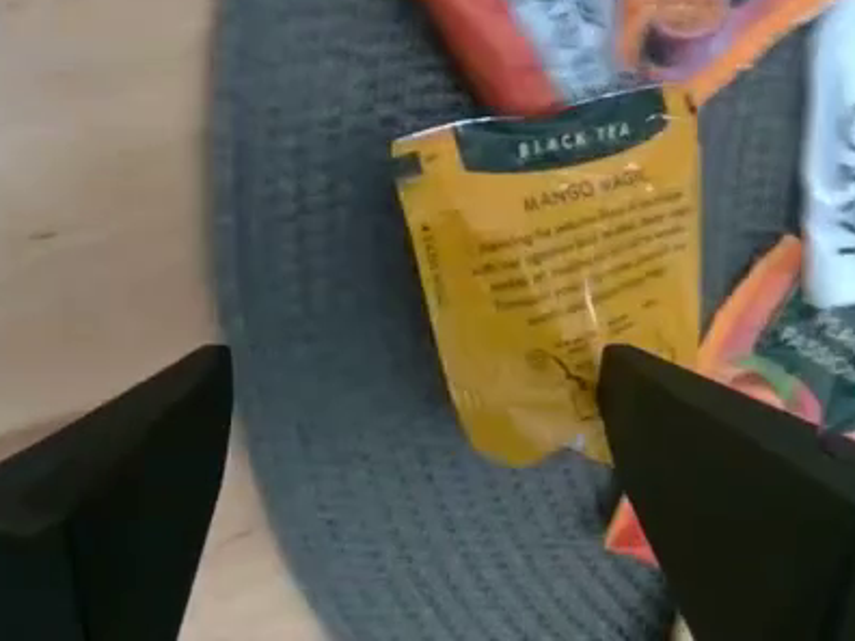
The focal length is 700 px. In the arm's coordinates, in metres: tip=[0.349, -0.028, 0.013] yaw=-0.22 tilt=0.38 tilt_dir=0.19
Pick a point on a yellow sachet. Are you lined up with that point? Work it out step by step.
Yellow sachet: at (551, 201)
Spot straight below the gripper: (381, 348)
Error right in the image ≈ 0.020 m
Error up in the image ≈ 0.027 m
Image right, in the arm's axes = (cos(yaw), sin(yaw)) = (cos(-0.22), sin(-0.22)) = (0.976, -0.218)
Image up, in the arm's axes = (-sin(yaw), cos(yaw)) = (0.218, 0.976)
Move = error right × image right + error up × image up = 0.020 × (0.976, -0.218) + 0.027 × (0.218, 0.976) = (0.025, 0.022) m
Target = tip + move = (0.349, -0.028) + (0.025, 0.022) = (0.374, -0.006) m
Distance to move = √(0.025² + 0.022²) = 0.033 m
Lined up (within 0.02 m)? 0.033 ≥ 0.02, so no
